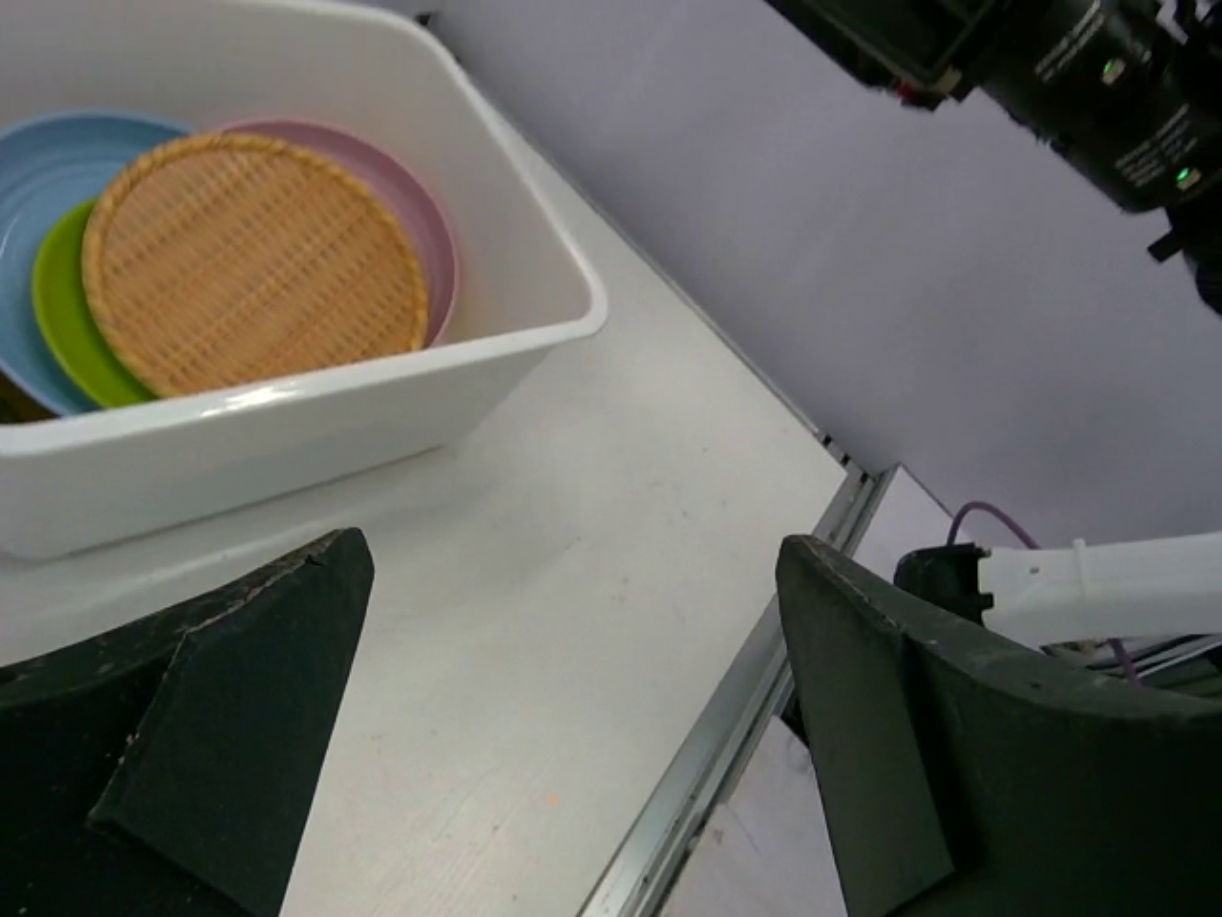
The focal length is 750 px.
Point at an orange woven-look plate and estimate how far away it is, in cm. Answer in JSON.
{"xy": [243, 262], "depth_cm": 41.5}
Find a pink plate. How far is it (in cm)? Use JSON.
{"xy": [379, 170], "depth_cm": 53.0}
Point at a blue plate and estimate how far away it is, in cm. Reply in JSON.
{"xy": [62, 157], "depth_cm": 38.1}
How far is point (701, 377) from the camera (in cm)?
75.4
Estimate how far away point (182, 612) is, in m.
0.100
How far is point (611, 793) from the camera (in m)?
0.480
